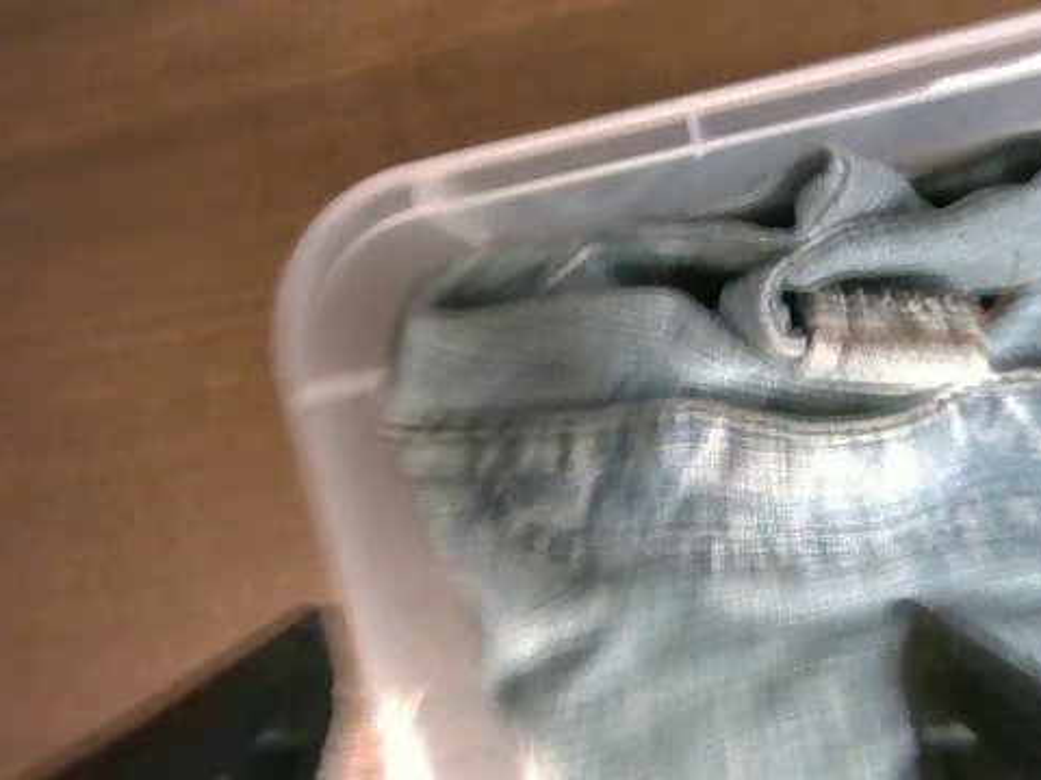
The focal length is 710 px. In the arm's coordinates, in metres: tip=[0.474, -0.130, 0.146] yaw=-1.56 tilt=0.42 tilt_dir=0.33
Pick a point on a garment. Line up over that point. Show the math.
Garment: at (738, 443)
Spot straight below the gripper: (645, 555)
Offset right in the picture ≈ 0.017 m
Offset up in the picture ≈ 0.022 m
Picture right, in the arm's axes = (cos(yaw), sin(yaw)) = (cos(-1.56), sin(-1.56)) = (0.011, -1.000)
Picture up, in the arm's axes = (-sin(yaw), cos(yaw)) = (1.000, 0.011)
Move = offset right × picture right + offset up × picture up = 0.017 × (0.011, -1.000) + 0.022 × (1.000, 0.011) = (0.022, -0.017) m
Target = tip + move = (0.474, -0.130) + (0.022, -0.017) = (0.496, -0.147) m
Distance to move = √(0.022² + (-0.017)²) = 0.028 m
Lined up before moving (within 0.02 m)? 0.028 ≥ 0.02, so no
